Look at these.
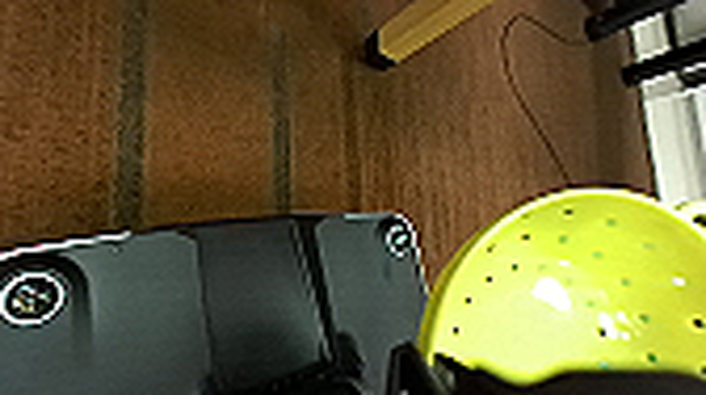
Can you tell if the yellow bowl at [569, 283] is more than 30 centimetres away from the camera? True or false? False
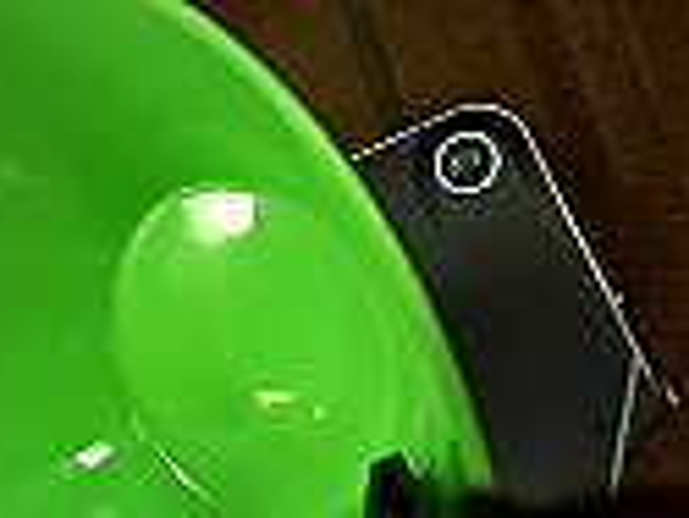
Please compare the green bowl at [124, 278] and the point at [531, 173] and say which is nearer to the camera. green bowl at [124, 278]
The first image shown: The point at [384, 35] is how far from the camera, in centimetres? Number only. 104.6
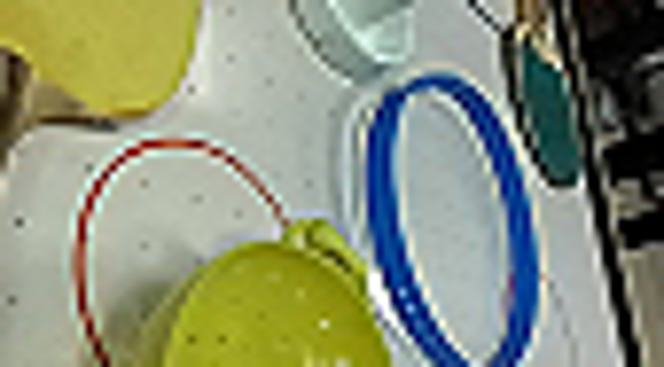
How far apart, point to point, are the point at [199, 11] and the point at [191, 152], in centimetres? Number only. 6.3
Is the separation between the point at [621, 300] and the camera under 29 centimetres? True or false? False
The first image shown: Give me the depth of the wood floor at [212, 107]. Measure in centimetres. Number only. 83.1
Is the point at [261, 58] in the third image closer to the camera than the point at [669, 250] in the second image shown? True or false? True
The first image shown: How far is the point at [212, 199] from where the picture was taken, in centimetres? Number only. 80.4
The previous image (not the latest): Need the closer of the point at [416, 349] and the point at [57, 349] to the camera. point at [416, 349]
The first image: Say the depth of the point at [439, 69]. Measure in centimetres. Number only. 134.2
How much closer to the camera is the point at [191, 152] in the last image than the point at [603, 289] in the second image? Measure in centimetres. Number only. 14.2
